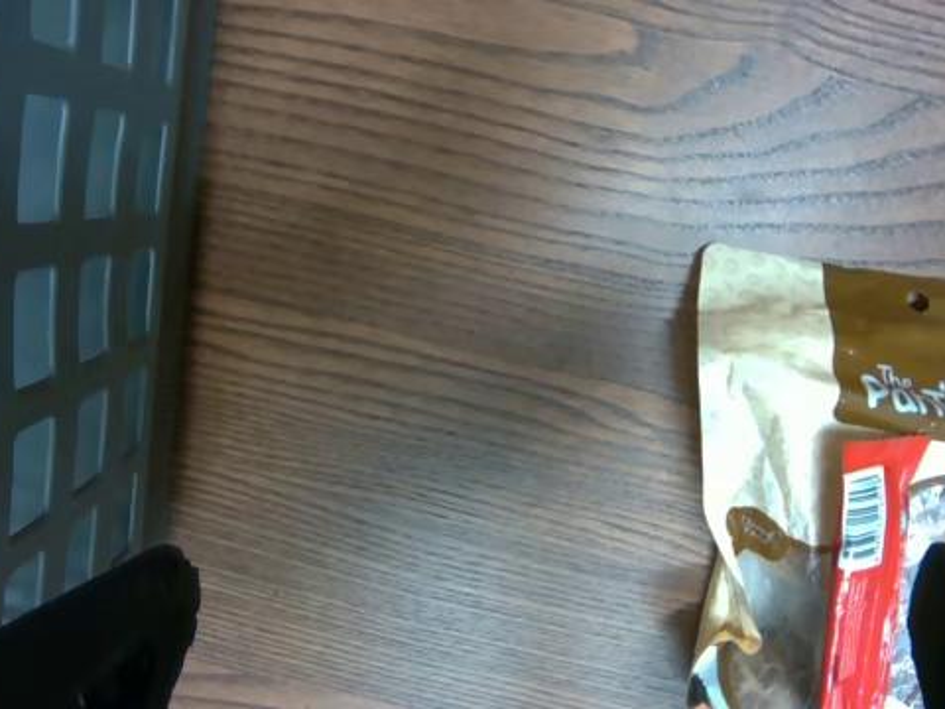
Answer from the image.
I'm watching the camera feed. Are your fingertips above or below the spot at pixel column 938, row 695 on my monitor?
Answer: The fingertips appear above the spot at pixel column 938, row 695 in the 2D image.
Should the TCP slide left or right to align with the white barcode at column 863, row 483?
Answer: To bring the tool in line with the white barcode at column 863, row 483, nudge it right.
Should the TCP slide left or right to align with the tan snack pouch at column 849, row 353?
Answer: To bring the tool in line with the tan snack pouch at column 849, row 353, nudge it right.
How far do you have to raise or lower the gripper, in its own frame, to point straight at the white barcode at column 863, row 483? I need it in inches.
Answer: The up/down offset of the white barcode at column 863, row 483 from the tool axis, in gripper coordinates, is 2 in down.
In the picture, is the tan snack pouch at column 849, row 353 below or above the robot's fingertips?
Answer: In the picture, the tan snack pouch at column 849, row 353 is above the robot's fingertips.
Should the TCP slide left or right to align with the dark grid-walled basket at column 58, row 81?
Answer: To bring the tool in line with the dark grid-walled basket at column 58, row 81, nudge it left.
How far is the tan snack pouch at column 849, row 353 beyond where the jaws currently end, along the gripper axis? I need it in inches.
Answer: The forward distance from the fingertips along the gripper's axis to the tan snack pouch at column 849, row 353 is 5 in.
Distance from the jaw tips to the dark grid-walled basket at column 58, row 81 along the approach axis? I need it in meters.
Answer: The remaining forward travel before the fingers are even with the dark grid-walled basket at column 58, row 81 is 0.08 m.
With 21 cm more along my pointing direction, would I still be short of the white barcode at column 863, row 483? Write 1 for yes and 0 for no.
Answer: 0
